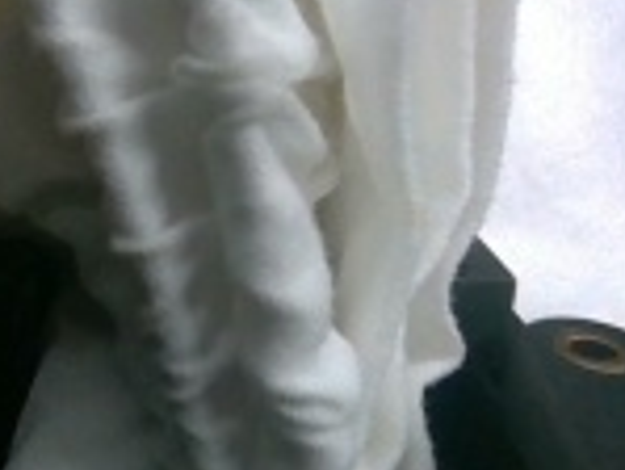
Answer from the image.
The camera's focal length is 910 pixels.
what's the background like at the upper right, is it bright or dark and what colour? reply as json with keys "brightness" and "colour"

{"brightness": "bright", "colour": "white"}

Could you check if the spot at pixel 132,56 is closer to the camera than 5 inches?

yep

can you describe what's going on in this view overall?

pale, bunched-up cloth hangs down through most of the view, with folds and puckers running along it. behind it on the right there's a dark part with a round end and a brass-coloured ring, and the whole shot is pretty blurry.

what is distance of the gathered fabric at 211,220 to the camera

2.6 inches

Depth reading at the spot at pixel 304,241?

2.5 inches

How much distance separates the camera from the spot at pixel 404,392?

2.9 inches

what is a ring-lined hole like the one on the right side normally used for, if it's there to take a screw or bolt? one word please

fastening

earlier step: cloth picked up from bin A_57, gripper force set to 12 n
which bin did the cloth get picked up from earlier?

bin A_57

